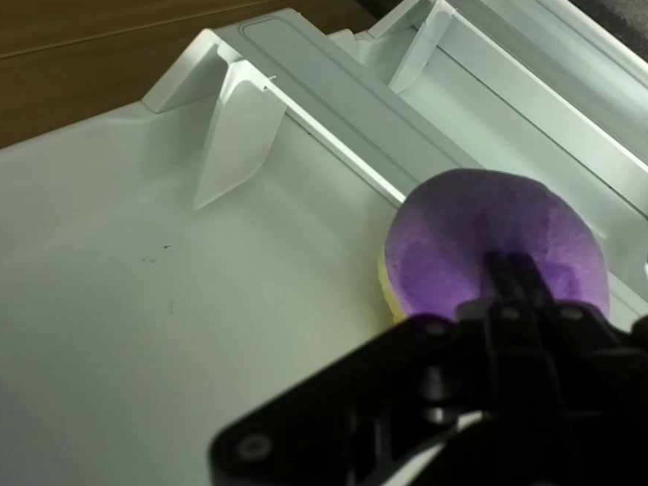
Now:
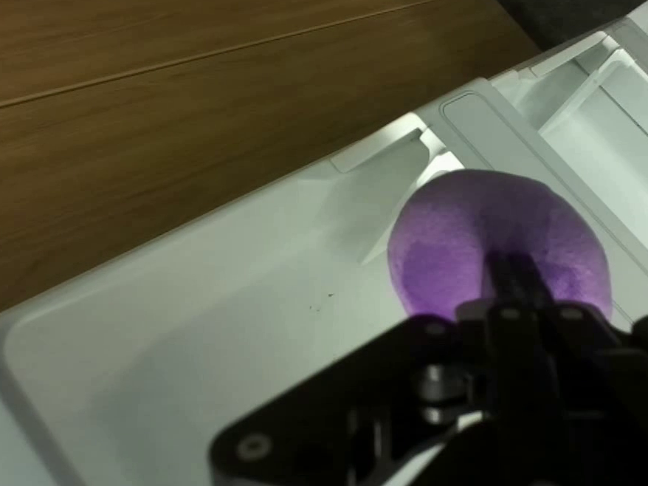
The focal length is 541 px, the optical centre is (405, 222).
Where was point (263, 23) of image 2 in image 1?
[98, 19]
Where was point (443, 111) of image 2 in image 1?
[244, 32]
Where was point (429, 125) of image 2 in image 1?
[227, 39]
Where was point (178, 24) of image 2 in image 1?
out of view
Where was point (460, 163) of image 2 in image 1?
[261, 72]
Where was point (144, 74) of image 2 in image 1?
out of view
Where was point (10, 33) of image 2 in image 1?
out of view
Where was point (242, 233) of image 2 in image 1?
[43, 177]
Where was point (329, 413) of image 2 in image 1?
on the gripper
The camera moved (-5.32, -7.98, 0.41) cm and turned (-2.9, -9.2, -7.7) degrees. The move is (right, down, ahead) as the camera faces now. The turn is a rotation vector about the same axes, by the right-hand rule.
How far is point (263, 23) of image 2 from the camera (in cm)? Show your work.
Match in image 1: (98, 19)
Lens distortion: small
Without the rotation = (98, 19) rotated by (2.9, 9.2, 7.7) degrees = (228, -30)
Parallax in y = -30 - 23 = -53 px
Pixels from centre = -30 - 222 = -252 px
Depth = (focal length * move down - pixels from centre * move ahead) / parallax = (541 * (-7.98) - (-252) * 0.41) / (-53) = (-4317.18 - (-103.32)) / (-53) = -4213.86 / (-53) = 79.5 cm
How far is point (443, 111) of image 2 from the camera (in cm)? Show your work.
Match in image 1: (244, 32)
Lens distortion: small
Without the rotation = (244, 32) rotated by (2.9, 9.2, 7.7) degrees = (361, -7)
Parallax in y = -7 - 111 = -118 px
Pixels from centre = -7 - 222 = -229 px
Depth = (focal length * move down - pixels from centre * move ahead) / parallax = (541 * (-7.98) - (-229) * 0.41) / (-118) = (-4317.18 - (-93.89)) / (-118) = -4223.29 / (-118) = 35.8 cm
